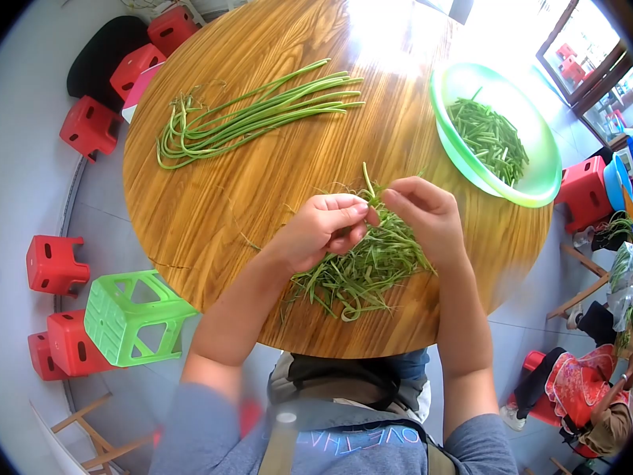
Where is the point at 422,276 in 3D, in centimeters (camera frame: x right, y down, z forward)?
(15.8, 5.6, 33.3)

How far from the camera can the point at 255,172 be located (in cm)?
37.6

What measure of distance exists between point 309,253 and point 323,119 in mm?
265

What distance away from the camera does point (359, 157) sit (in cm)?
37.0

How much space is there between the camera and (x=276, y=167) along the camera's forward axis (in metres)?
0.374

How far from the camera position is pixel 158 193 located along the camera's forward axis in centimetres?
37.8

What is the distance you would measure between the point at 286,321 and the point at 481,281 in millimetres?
315

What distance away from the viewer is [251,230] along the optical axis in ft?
1.181

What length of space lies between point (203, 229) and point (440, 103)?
0.419 meters

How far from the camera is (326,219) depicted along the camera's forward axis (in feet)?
0.794

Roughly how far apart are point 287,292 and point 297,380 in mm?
225

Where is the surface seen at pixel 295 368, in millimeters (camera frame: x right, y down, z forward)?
(-43, 270, 449)

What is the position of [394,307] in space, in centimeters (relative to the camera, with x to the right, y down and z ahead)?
(11.4, 10.2, 32.9)

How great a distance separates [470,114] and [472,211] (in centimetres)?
19.8

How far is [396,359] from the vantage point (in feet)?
1.368

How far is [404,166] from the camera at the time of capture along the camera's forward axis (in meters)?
0.364

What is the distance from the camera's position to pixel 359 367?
0.417 metres
